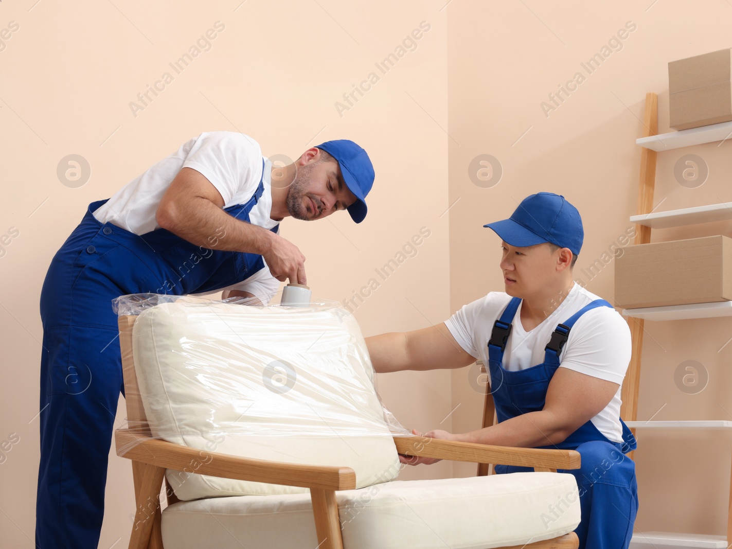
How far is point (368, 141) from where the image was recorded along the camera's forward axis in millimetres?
2790

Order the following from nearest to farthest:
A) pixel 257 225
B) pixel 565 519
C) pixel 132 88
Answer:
1. pixel 565 519
2. pixel 257 225
3. pixel 132 88

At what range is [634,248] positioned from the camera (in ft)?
7.57

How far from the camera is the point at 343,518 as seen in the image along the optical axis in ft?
3.52

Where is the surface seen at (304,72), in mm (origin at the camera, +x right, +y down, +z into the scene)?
(-225, -735, 2602)

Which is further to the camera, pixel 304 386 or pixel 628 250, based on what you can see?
pixel 628 250

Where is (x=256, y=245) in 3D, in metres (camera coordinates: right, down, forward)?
(-0.24, -0.06, 1.57)

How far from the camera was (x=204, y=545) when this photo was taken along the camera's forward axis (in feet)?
3.95

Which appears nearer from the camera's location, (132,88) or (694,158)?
(132,88)

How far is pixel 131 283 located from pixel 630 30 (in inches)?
83.3

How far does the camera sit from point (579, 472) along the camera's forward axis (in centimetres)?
154

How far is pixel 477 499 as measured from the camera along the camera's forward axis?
46.0 inches

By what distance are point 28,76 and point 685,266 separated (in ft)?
6.52

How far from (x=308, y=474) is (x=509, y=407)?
924 millimetres

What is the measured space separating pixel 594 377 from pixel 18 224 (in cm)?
150

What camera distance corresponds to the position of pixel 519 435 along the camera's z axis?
1.63m

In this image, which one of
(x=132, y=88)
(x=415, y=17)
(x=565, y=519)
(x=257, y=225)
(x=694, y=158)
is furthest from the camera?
(x=415, y=17)

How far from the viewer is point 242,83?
240 cm

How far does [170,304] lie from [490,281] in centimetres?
185

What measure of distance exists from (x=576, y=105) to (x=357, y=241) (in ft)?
3.37

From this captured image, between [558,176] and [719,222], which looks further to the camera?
[558,176]

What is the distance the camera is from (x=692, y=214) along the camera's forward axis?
7.69ft

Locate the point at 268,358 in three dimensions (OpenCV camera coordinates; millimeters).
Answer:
(-198, 172, 1454)
